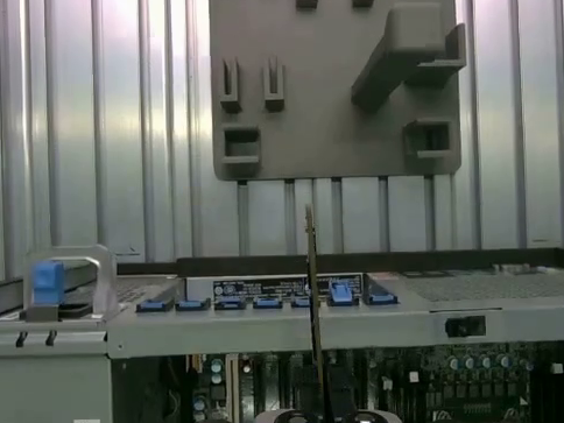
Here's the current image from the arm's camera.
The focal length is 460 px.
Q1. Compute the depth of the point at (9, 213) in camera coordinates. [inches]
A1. 15.4 inches.

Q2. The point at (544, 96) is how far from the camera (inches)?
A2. 15.3 inches.

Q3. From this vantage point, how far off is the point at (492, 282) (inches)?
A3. 11.9 inches.

